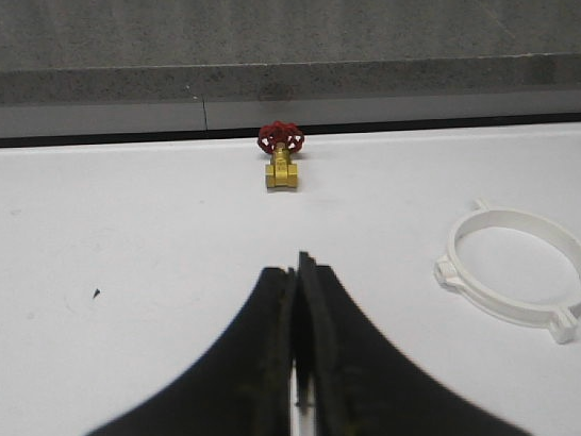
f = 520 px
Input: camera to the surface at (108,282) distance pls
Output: Approximately 18.2 in
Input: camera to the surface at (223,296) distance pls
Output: Approximately 17.7 in
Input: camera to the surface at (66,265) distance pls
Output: Approximately 18.8 in
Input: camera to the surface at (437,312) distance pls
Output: Approximately 17.1 in
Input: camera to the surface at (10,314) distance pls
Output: Approximately 17.3 in
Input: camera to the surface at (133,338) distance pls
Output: Approximately 16.5 in
